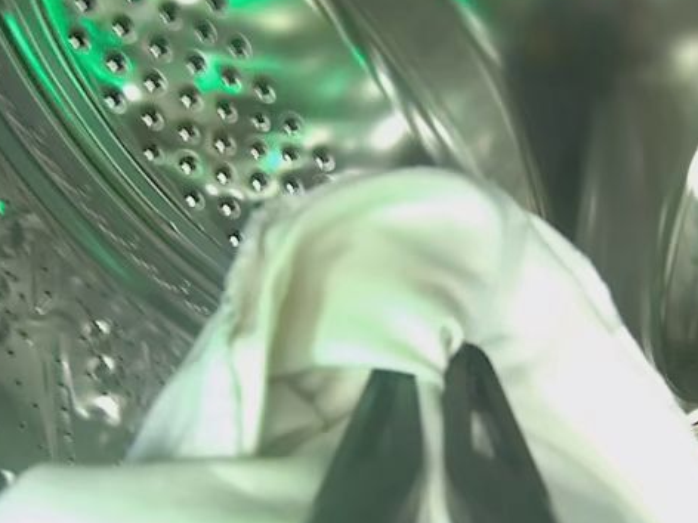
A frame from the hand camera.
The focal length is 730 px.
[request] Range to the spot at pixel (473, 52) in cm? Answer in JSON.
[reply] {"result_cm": 27.1}
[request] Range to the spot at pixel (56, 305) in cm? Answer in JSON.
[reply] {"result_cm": 33.8}
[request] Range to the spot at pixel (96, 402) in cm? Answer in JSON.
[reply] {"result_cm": 32.9}
